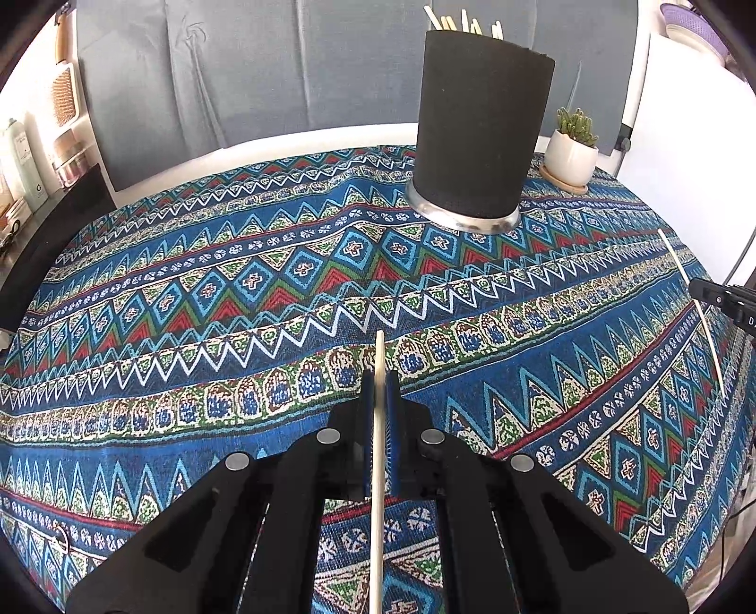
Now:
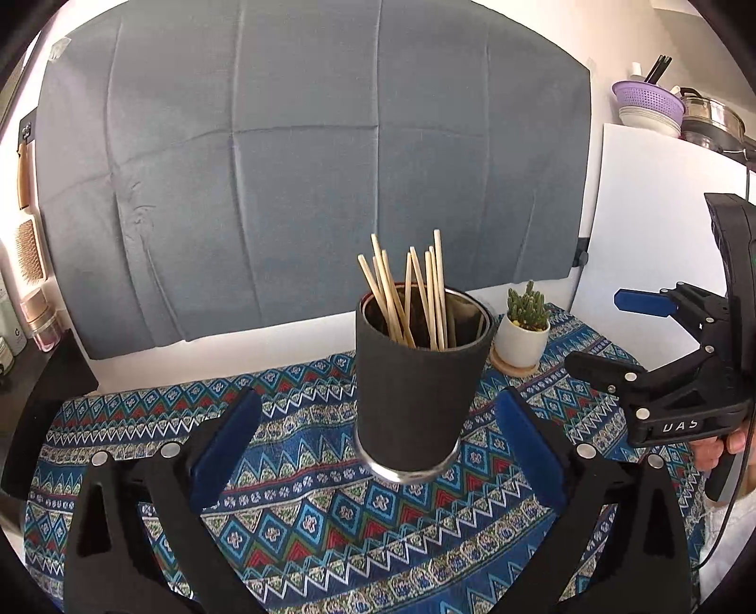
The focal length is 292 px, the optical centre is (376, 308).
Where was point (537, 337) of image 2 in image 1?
[586, 156]
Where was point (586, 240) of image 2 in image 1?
[629, 129]
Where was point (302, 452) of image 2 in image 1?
[350, 193]
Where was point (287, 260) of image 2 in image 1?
[340, 63]
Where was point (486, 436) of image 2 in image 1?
[545, 215]
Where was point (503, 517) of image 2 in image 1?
[577, 286]
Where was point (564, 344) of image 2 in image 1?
[609, 191]
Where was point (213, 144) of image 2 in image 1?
out of view
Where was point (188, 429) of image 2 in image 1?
[219, 198]
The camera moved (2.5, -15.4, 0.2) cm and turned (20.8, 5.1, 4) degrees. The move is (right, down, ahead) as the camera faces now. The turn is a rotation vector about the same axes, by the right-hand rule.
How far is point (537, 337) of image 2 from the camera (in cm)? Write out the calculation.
In image 1: (586, 156)
Lens distortion: too large to triangulate
Depth ≈ 35.5 cm
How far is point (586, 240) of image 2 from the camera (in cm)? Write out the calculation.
In image 1: (629, 129)
Lens distortion: too large to triangulate
Depth ≈ 68.0 cm
